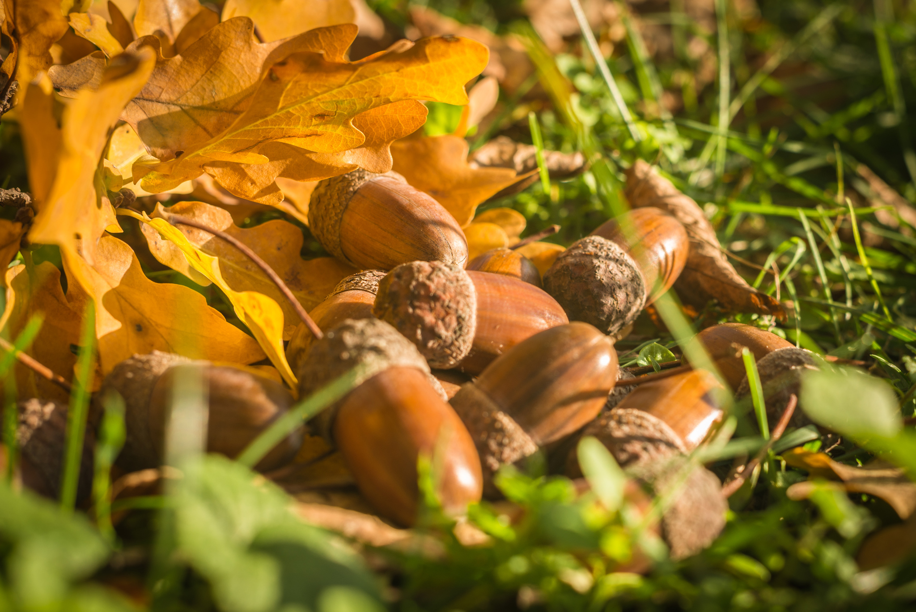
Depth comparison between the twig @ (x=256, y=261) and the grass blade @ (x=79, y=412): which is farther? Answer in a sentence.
It's the twig.
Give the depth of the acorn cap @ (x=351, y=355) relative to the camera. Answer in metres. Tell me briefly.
Around 0.111 metres.
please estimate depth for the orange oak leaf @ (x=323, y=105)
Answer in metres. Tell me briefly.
Looks like 0.136 metres.
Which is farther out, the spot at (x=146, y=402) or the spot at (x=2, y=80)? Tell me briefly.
The spot at (x=2, y=80).
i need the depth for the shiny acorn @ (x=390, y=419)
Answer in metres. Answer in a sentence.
That's 0.107 metres.
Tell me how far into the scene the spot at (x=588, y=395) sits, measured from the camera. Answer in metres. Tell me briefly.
About 0.117 metres from the camera.
